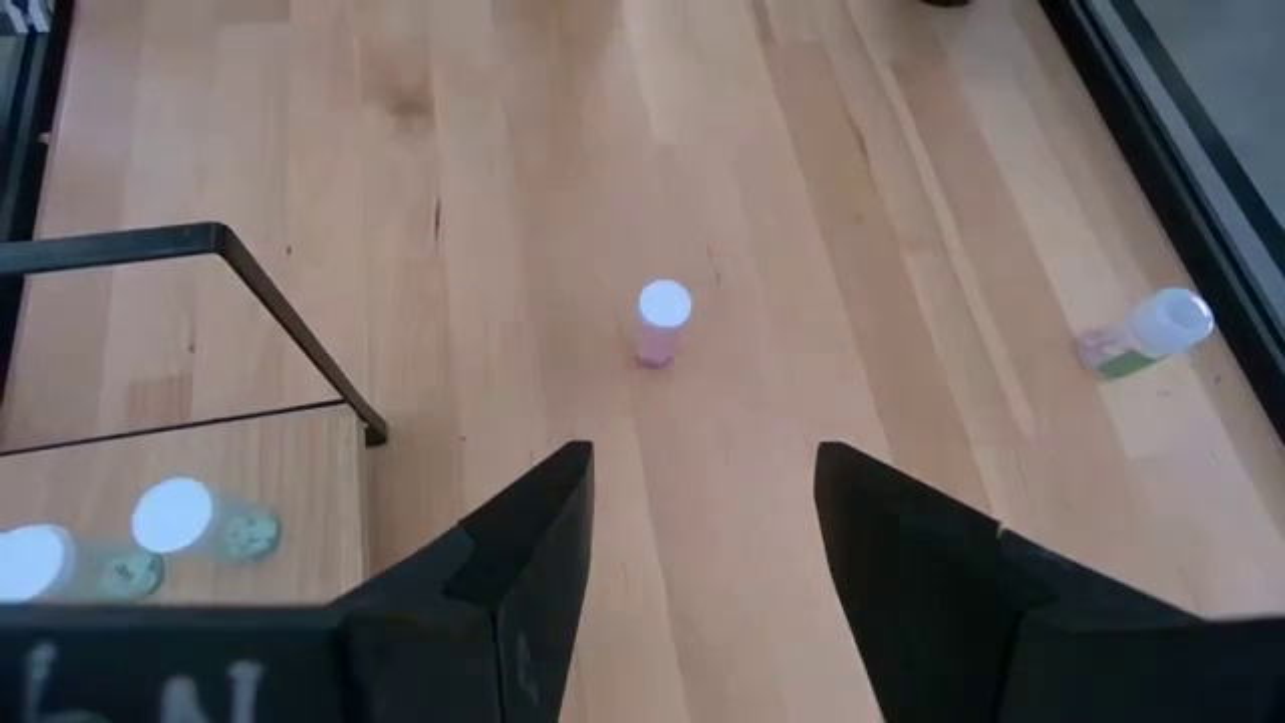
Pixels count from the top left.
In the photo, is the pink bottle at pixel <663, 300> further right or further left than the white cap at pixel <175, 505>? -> right
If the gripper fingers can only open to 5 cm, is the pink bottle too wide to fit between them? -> no
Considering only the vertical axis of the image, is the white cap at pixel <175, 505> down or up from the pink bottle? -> down
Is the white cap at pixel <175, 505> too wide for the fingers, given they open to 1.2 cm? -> yes
